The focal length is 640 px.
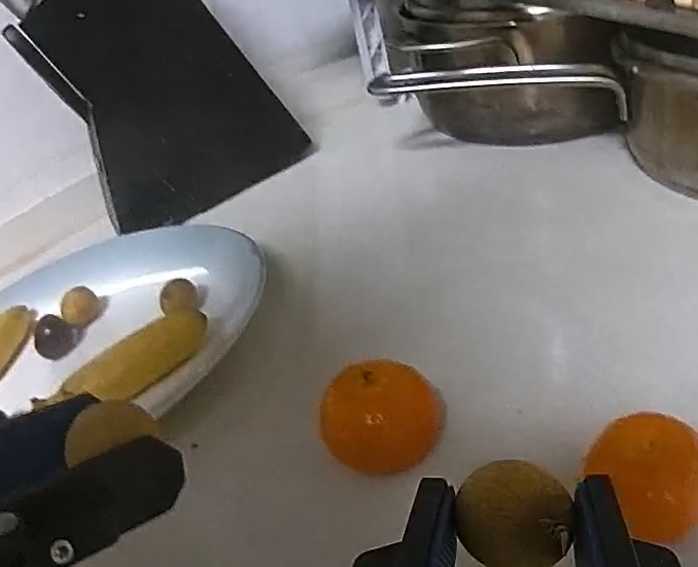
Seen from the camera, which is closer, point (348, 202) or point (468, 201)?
point (468, 201)

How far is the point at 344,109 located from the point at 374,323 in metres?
0.325

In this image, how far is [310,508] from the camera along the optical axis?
0.805 feet

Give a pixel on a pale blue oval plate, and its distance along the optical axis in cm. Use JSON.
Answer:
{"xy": [237, 280], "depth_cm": 36.6}

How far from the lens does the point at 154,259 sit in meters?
0.424

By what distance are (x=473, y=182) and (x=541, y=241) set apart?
0.088 m

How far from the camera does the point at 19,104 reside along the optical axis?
0.489 meters

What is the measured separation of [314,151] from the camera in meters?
0.530

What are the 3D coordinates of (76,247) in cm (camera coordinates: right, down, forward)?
(-24.3, -3.4, 52.5)

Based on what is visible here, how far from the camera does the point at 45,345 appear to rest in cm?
37.3

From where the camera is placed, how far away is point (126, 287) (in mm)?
424

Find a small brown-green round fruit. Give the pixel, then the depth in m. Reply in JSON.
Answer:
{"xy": [512, 517], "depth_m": 0.104}

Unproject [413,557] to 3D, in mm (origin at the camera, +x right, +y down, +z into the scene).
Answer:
(8, 42, 91)

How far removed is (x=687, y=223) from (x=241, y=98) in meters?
0.327

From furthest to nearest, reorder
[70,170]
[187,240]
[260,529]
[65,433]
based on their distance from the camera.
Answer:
[70,170] > [187,240] > [260,529] > [65,433]

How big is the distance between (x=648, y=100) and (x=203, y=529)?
0.325 metres

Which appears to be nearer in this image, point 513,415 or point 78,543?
point 78,543

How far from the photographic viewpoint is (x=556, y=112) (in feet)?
1.369

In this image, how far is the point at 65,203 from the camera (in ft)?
1.750
